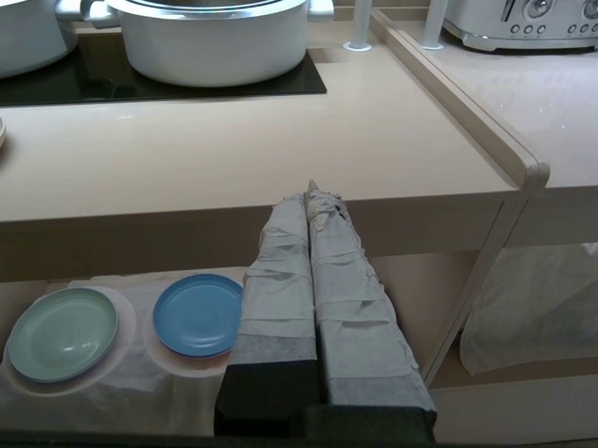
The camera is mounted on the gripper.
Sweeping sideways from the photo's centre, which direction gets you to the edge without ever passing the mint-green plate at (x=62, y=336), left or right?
right
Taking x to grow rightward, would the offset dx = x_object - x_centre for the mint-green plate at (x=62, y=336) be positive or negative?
negative
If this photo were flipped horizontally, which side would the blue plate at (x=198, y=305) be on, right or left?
right
